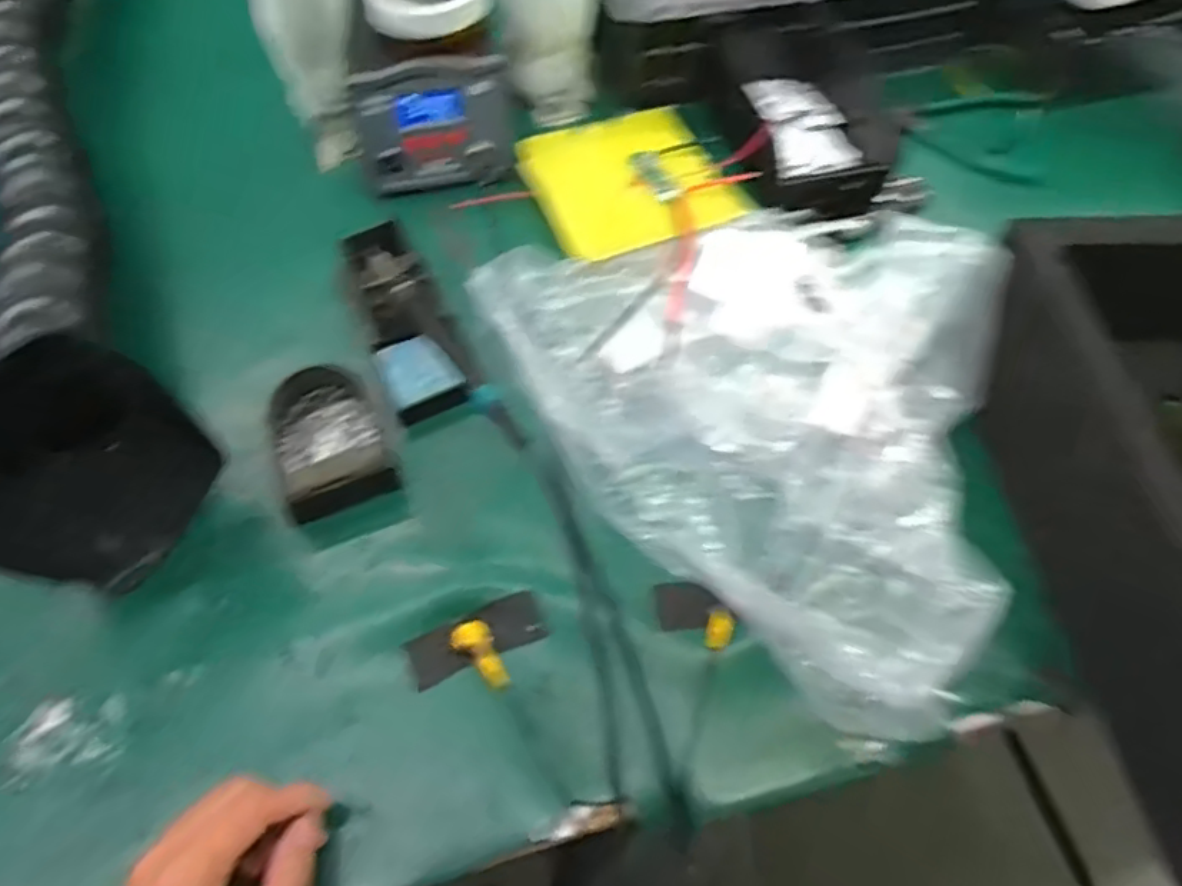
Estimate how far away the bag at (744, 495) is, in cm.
51.1
